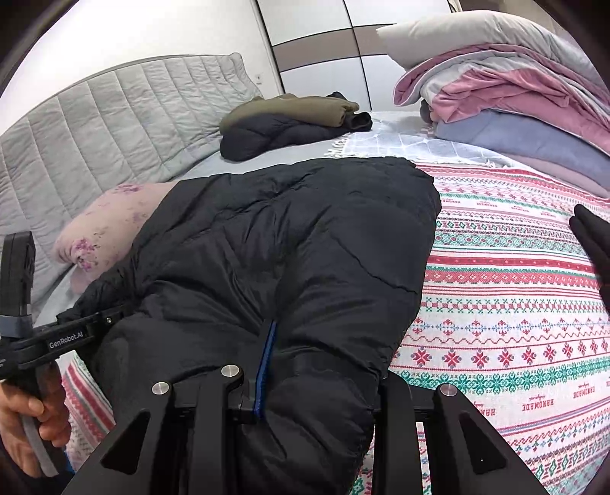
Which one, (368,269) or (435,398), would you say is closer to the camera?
(435,398)

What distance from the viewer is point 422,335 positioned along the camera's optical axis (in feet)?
0.635

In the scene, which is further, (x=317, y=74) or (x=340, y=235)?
(x=317, y=74)

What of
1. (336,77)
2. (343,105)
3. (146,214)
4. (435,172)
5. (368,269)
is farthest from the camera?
(336,77)

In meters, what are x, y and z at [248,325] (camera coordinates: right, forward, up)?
(-0.034, 0.137, -0.037)

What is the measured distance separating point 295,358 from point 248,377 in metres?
0.020

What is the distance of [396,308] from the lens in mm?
100

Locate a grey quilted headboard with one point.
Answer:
(114, 126)

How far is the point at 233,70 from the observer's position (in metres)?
1.037

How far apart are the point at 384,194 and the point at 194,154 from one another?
97.4cm

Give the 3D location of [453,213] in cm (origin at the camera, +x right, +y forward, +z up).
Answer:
(23.1, 30.6, 7.9)

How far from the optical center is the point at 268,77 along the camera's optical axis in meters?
1.544

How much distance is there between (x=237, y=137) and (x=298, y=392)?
0.922 metres

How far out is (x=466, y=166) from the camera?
42.1 cm

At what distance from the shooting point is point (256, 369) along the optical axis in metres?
0.079

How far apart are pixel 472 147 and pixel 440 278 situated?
18.91 inches

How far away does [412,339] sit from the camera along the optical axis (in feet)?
0.636

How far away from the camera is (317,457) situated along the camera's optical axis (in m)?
0.057
